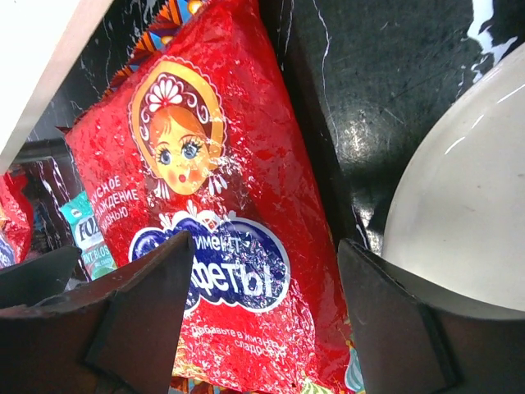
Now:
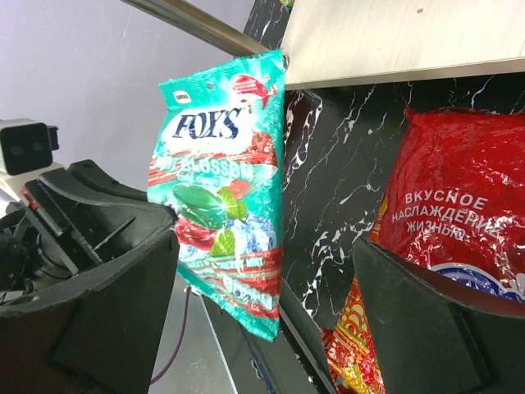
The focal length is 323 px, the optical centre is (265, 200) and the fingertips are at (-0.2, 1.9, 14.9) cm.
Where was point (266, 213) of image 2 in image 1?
out of view
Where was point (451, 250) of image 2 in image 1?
[129, 227]
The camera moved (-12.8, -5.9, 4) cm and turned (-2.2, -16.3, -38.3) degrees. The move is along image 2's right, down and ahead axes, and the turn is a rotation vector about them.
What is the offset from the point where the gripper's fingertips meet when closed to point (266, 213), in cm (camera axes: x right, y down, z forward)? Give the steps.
In image 1: out of view, so can't triangulate
Depth ~ 18.9 cm
Right of the camera = (x - centre x) * depth / focal length = (266 - 265) * 18.9 / 323 = 0.1 cm
Down from the camera = (y - centre y) * depth / focal length = (213 - 200) * 18.9 / 323 = 0.8 cm
Offset = (right, down, depth) - fingertips = (0.1, 0.8, 18.9) - (-0.2, 1.9, 14.9) = (0.3, -1.1, 4.0) cm
Between the fingers? no
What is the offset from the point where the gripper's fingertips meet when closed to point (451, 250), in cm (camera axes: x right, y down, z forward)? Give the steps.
In image 1: (129, 227)
Lens distortion: small
Corrected for the turn = (129, 227) rotated by (2.2, 16.3, 38.3) degrees = (237, 159)
Parallax in x = 237 - 451 = -214 px
Pixels from centre = 237 - 265 = -28 px
Depth = (focal length * move right - pixels from centre * move ahead) / parallax = (323 * (-12.8) - (-28) * 4) / (-214) = (-4134.4 - (-112)) / (-214) = -4022.4 / (-214) = 18.8 cm
Right of the camera ~ 11.0 cm
Down from the camera ~ 3.0 cm
Offset = (right, down, depth) - fingertips = (11.0, 3.0, 18.8) - (-0.2, 1.9, 14.9) = (11.2, 1.1, 3.9) cm
Between the fingers? no
